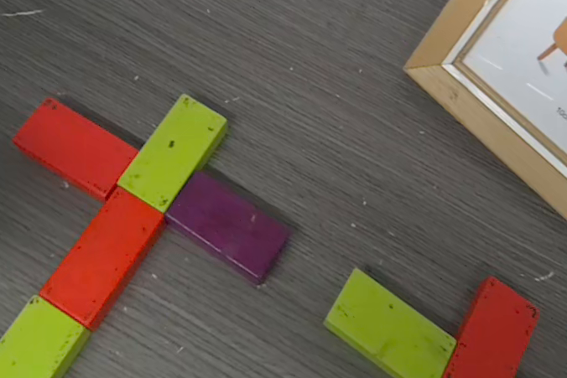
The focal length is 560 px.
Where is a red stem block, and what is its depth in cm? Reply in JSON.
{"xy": [90, 279], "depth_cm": 26.9}
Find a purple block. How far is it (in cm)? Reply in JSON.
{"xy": [218, 220], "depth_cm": 28.9}
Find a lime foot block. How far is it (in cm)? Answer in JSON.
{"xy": [39, 345], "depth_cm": 25.5}
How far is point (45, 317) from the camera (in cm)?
26.0
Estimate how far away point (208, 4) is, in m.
0.370
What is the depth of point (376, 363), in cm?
27.3
